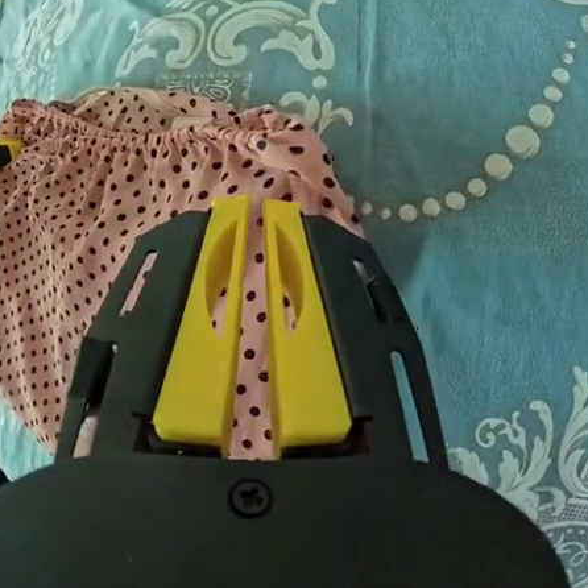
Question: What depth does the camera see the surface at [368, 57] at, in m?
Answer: 0.247

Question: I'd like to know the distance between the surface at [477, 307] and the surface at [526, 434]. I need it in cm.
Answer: 9.0

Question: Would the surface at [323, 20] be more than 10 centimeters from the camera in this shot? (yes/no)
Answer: yes

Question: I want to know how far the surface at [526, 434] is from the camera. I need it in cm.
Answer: 21.0

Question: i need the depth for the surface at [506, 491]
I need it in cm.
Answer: 21.2

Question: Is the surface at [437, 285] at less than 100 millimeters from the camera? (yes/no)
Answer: no

